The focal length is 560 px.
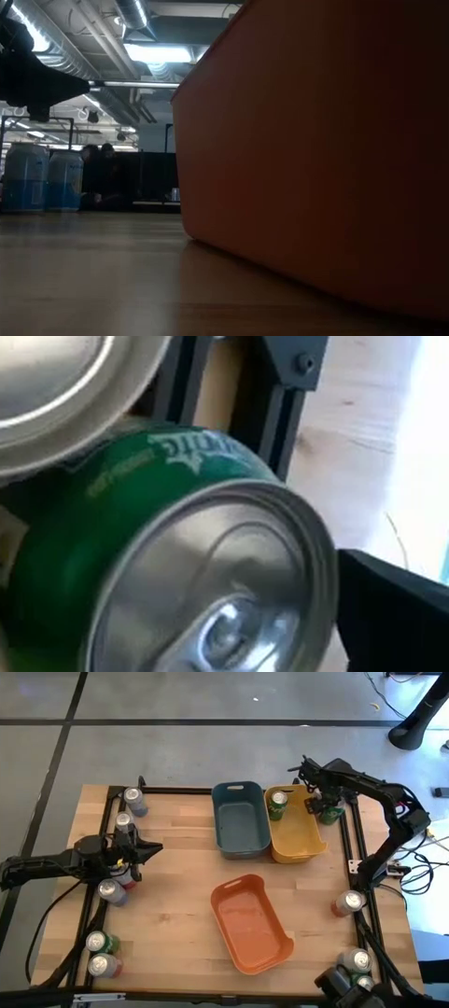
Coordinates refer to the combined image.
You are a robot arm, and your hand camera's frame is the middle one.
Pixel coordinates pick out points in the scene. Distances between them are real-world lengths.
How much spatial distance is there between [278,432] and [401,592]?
163 mm

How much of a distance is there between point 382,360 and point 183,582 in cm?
24.3

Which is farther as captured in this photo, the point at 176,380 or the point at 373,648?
the point at 176,380

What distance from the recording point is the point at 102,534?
3.41 inches

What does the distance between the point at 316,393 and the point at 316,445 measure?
0.025m

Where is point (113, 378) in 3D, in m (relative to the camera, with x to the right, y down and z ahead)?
(-0.016, -0.019, 0.081)

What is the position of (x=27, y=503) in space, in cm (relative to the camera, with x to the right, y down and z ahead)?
(-3.5, 0.0, 9.6)

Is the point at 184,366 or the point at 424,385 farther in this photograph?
the point at 424,385

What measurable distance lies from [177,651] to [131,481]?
0.030 m

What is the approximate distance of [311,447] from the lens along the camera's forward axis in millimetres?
286

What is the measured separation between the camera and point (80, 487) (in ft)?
0.301

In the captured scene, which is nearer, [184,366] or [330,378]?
[184,366]

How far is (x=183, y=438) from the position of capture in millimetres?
101

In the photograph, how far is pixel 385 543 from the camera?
1.136 ft

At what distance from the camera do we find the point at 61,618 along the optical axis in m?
0.086

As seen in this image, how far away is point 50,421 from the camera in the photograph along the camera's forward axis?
76mm

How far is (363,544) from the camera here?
334 millimetres
